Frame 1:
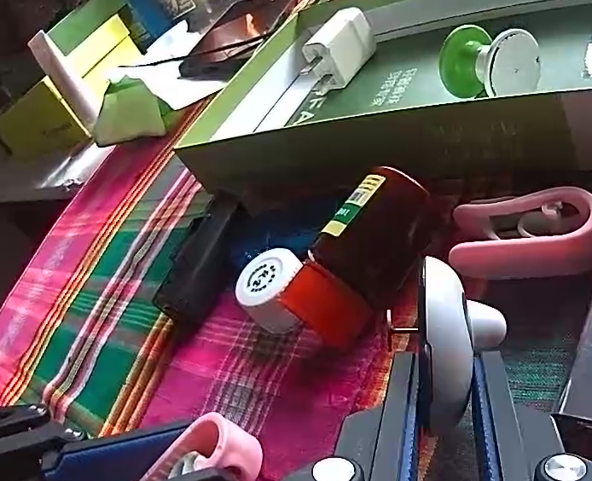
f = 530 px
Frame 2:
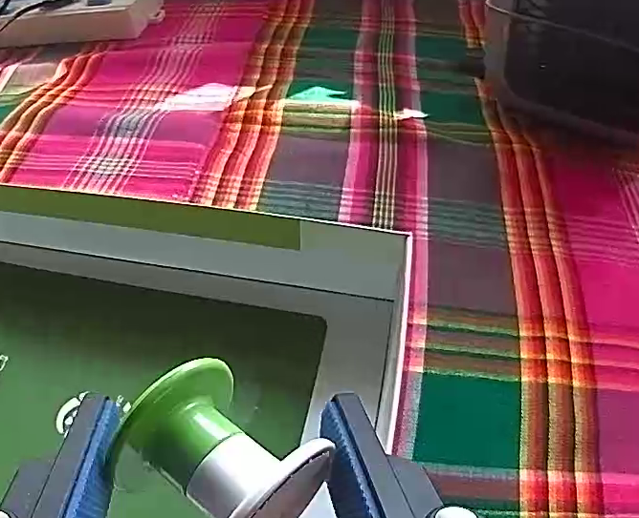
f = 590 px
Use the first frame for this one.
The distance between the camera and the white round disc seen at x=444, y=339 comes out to ten centimetres.
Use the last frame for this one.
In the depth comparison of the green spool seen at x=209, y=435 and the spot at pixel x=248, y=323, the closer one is the green spool seen at x=209, y=435.
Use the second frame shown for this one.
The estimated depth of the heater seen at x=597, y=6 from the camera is twenty-five centimetres.
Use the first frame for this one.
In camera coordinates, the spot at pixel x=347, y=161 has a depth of twenty-two centimetres.
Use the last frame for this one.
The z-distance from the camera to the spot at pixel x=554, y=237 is twenty-five centimetres.
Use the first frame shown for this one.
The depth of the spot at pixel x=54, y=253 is forty-one centimetres.
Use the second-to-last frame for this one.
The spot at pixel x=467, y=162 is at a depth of eighteen centimetres.
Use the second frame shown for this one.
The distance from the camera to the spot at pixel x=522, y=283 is twenty-three centimetres.
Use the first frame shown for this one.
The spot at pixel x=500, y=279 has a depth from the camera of fifteen centimetres.
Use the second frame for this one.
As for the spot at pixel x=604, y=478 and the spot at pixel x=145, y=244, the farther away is the spot at pixel x=145, y=244.
